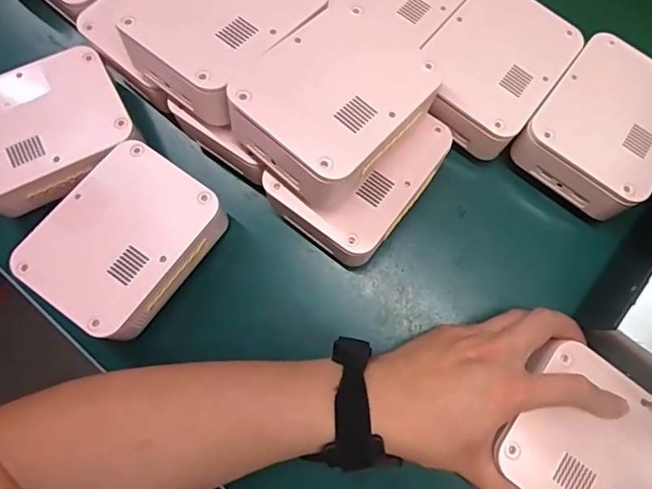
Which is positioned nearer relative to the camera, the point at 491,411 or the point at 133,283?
the point at 491,411

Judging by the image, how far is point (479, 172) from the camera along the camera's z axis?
416mm

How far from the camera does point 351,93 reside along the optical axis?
319mm

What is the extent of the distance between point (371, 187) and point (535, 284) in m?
0.156

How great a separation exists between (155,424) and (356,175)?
189 millimetres

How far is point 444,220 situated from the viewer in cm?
40.4

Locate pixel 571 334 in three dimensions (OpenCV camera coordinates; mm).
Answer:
(167, 61, 334)

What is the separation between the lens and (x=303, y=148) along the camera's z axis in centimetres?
29.6

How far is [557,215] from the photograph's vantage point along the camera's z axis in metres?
0.404

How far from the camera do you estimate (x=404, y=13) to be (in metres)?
0.371

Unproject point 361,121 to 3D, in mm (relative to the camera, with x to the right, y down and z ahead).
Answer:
(23, -79, 309)

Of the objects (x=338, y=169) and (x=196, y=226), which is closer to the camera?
(x=338, y=169)

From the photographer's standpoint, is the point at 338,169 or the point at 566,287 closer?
the point at 338,169

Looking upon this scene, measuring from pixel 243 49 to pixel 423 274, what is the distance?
0.718 ft

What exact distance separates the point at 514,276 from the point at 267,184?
0.685 ft

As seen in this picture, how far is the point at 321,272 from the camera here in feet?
1.415

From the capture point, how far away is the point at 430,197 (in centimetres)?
40.8

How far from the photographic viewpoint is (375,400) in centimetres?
30.4

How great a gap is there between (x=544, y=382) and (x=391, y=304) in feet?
0.434

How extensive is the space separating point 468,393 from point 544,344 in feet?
0.218

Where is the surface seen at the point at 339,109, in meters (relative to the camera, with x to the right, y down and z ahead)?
(0.009, -0.087, 0.310)
